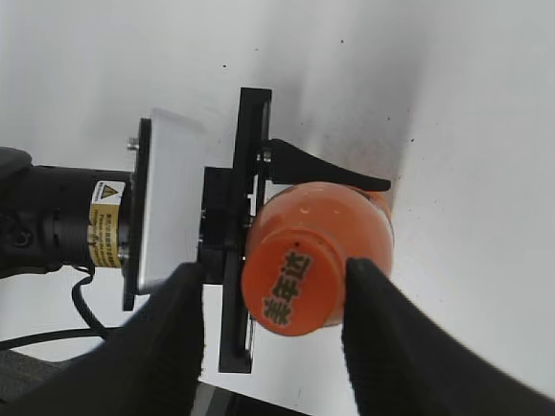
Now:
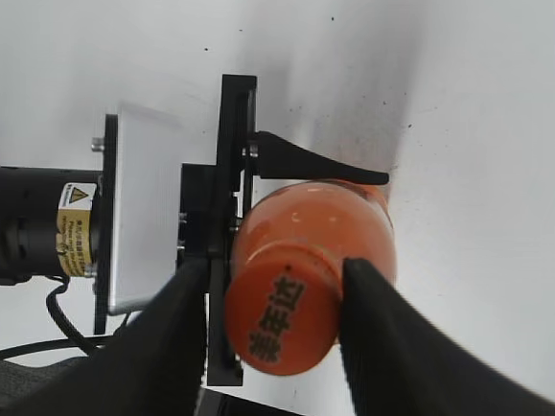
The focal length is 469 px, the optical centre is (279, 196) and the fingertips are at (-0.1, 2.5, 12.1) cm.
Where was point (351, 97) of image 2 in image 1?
[358, 112]
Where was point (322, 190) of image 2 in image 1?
[328, 188]
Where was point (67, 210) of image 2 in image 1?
[99, 204]
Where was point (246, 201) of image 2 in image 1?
[259, 201]
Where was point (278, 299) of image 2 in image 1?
[289, 270]
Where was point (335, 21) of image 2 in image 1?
[344, 43]
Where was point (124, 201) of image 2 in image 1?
[154, 194]
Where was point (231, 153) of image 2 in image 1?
[247, 158]
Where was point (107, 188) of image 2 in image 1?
[140, 182]
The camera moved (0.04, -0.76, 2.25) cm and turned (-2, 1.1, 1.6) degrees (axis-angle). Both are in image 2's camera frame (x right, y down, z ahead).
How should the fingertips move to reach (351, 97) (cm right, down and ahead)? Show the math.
Same point in image 1: (358, 112)
Lens distortion: small
With the camera's turn undone = (358, 112) rotated by (2, -1.1, -1.6) degrees = (347, 93)
Disparity in x = 347 - 351 = -4 px, too small to triangulate
Depth: about 34.1 cm
Right of the camera = (x - centre x) * depth / focal length = (351 - 279) * 34.1 / 469 = 5.2 cm
Down from the camera = (y - centre y) * depth / focal length = (97 - 196) * 34.1 / 469 = -7.2 cm
From the fingertips = (right, down, depth) - fingertips = (5.2, -7.2, 34.1) - (-0.1, 2.5, 12.1) = (5.3, -9.7, 22.0) cm
Would closing now pinch that exact spot? no
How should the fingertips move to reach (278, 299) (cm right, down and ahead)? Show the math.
Same point in image 1: (289, 270)
Lens distortion: small
With the camera's turn undone = (289, 270) rotated by (2, -1.1, -1.6) degrees = (282, 253)
Disparity in y = 253 - 299 = -46 px
Pixels from centre = 253 - 196 = 57 px
Depth = (focal length * move down - pixels from centre * move ahead) / disparity = (469 * (-0.76) - 57 * 2.25) / (-46) = (-356.44 - 128.25) / (-46) = -484.69 / (-46) = 10.5 cm
Right of the camera = (x - centre x) * depth / focal length = (278 - 279) * 10.5 / 469 = 0.0 cm
Down from the camera = (y - centre y) * depth / focal length = (299 - 196) * 10.5 / 469 = 2.3 cm
From the fingertips = (right, down, depth) - fingertips = (0.0, 2.3, 10.5) - (-0.1, 2.5, 12.1) = (0.1, -0.2, -1.6) cm
Would closing now pinch that exact spot? yes
